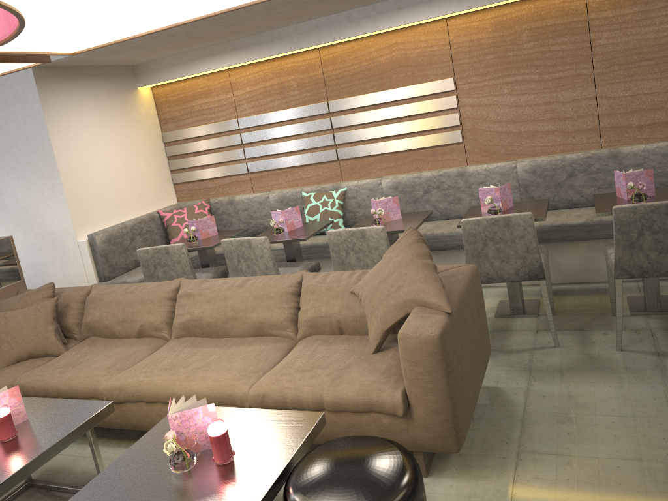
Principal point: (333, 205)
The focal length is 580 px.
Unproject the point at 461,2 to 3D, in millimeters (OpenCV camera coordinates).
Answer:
(910, -1443, 4117)

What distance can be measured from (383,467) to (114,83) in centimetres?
440

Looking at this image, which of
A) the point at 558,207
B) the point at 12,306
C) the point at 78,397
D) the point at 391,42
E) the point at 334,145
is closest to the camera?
the point at 78,397

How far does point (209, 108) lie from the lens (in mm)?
5325

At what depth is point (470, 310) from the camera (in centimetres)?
250

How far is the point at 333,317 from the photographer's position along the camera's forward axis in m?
2.74

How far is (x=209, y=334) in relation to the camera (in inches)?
121

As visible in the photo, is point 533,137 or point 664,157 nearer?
point 664,157

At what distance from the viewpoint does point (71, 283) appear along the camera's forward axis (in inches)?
184

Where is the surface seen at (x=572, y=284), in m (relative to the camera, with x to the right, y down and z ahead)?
(1.64, 0.55, 3.96)

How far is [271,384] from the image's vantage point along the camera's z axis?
244 cm

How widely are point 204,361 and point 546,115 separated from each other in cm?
299

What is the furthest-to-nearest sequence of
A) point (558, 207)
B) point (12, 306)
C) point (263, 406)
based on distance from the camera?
point (558, 207) → point (12, 306) → point (263, 406)

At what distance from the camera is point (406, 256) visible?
2451 mm

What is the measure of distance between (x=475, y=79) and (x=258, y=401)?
9.80 feet

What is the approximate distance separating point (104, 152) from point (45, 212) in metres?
0.69

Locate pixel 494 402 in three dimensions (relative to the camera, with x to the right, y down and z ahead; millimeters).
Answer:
(752, 925, 2697)

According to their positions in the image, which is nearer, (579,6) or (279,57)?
(579,6)

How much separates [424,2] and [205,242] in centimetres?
241

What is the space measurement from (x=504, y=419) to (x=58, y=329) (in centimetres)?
258

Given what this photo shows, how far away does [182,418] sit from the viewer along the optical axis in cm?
195

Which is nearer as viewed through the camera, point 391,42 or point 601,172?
point 601,172

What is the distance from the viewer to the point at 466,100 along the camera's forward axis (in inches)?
175
